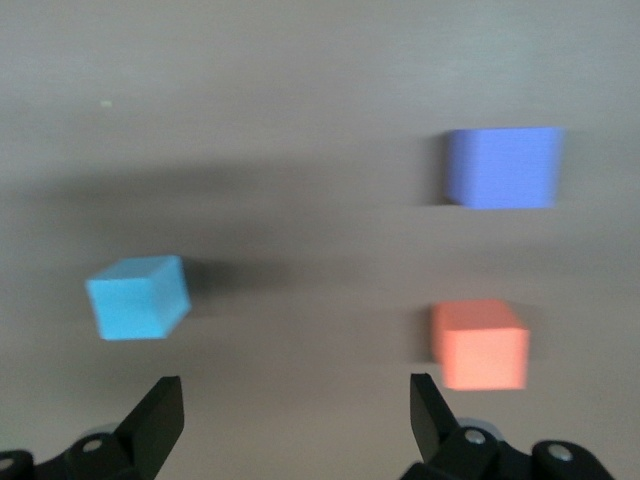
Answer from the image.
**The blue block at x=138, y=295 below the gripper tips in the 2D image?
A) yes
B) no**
B

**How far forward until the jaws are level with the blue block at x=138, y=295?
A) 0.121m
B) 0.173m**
B

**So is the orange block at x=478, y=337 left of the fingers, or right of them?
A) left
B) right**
B

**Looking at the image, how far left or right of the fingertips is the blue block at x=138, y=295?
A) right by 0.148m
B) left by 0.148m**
B

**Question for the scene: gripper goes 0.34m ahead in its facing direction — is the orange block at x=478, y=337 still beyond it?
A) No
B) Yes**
A

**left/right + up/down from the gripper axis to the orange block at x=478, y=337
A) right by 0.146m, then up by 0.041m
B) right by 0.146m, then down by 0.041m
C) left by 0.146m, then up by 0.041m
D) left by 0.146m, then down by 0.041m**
B

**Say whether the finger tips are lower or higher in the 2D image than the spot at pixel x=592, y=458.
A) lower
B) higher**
B

